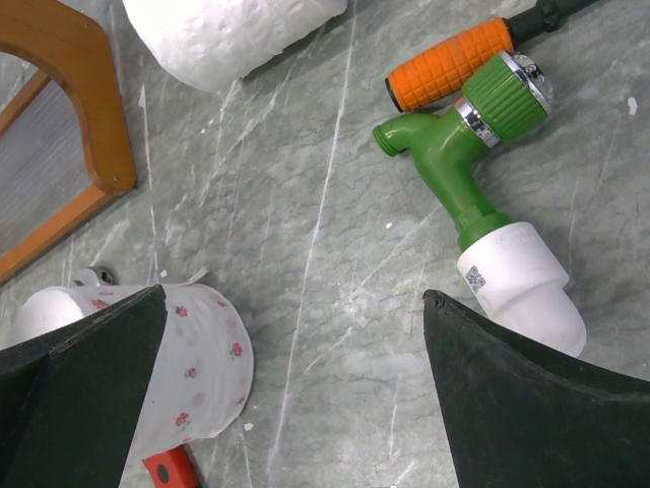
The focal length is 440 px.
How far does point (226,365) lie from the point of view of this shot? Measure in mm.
285 mm
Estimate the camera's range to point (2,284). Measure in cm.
51.2 cm
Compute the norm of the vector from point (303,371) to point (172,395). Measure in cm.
8.4 cm
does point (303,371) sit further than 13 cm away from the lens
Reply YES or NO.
YES
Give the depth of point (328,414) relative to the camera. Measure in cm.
27.7 cm
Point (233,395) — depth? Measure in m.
0.293 m
